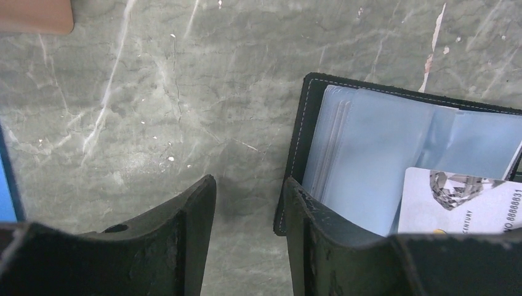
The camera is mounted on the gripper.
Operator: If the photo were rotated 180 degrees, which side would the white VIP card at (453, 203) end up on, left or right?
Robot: Left
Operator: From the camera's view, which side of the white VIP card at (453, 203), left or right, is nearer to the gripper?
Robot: Left
